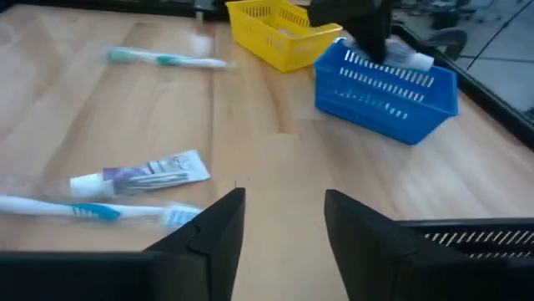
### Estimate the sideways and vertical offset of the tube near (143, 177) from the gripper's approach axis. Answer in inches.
4.1 inches to the left, 1.5 inches down

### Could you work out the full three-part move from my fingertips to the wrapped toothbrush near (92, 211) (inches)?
5.3 inches to the left, 2.1 inches down, 2.7 inches forward

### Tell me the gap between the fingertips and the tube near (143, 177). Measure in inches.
5.7 inches

